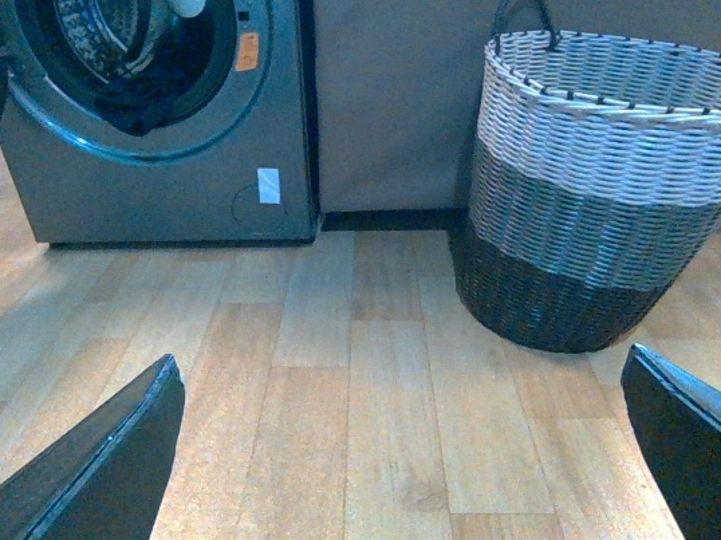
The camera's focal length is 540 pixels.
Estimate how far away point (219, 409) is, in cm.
79.1
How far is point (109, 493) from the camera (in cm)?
8.0
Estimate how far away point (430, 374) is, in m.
0.85
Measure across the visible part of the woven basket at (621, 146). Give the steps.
Real span ≈ 56.2 cm
Opposite edges: (544, 349), (651, 40)
Span in the image = √((651 - 544)² + (349 - 40)²) = 327 px
